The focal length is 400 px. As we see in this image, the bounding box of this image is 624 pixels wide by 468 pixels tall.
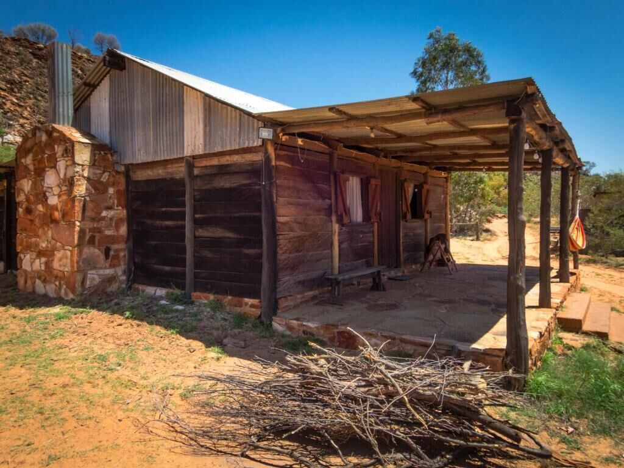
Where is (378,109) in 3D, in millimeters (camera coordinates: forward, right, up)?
(4859, 804, 1494)

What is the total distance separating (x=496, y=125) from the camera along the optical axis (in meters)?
5.53

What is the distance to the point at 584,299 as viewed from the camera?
24.7 ft

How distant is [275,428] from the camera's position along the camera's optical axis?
327cm

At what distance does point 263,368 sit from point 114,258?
4821 millimetres

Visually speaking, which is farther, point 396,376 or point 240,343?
point 240,343

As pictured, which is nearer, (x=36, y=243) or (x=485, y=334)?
(x=485, y=334)

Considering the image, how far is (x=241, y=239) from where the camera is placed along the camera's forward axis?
21.4ft

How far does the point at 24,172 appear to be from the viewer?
27.5ft

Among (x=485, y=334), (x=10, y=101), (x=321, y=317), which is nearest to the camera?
(x=485, y=334)

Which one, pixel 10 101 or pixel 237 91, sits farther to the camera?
pixel 10 101

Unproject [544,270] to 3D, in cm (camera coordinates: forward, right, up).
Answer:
(631, 364, -58)

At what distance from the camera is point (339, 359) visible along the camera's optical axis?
11.9 feet

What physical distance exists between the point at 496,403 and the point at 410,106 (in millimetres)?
3175

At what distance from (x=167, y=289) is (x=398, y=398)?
18.5 feet

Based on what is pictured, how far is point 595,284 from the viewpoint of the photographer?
10.5 meters

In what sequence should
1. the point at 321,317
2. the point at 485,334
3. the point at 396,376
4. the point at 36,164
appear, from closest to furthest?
the point at 396,376
the point at 485,334
the point at 321,317
the point at 36,164

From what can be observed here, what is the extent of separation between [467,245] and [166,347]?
15.5 meters

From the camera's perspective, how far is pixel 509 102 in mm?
4203

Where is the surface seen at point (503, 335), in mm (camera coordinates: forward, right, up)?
(4762, 2262, -1198)

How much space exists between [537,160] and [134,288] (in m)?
8.17

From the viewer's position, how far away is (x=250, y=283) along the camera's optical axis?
6418 mm

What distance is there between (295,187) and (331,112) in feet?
5.89
